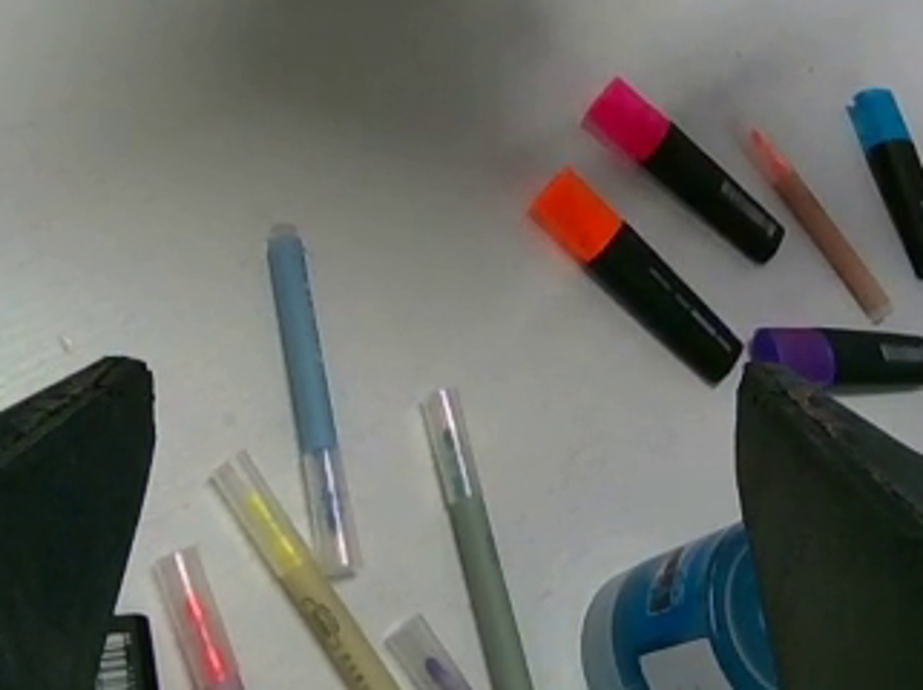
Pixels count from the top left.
**Question:** Does pushing the gripper 12 cm ahead make its fingertips undershoot the orange marker at pixel (579, 219)?
**Answer:** yes

**Question:** Is the hand placed to the left of the orange marker at pixel (579, 219)?
**Answer:** yes

**Question:** Does a forward translation of 8 cm leave the gripper's fingertips short of the point level with the blue jar at pixel (677, 636)?
**Answer:** no

**Question:** Answer down or up: on screen, which way is the orange marker at pixel (579, 219) from the blue jar at pixel (677, 636)?
**Answer:** up

**Question:** As seen from the wrist camera, should the blue jar at pixel (677, 636) be pushed left or right so that it lines up with the gripper?
**Answer:** left

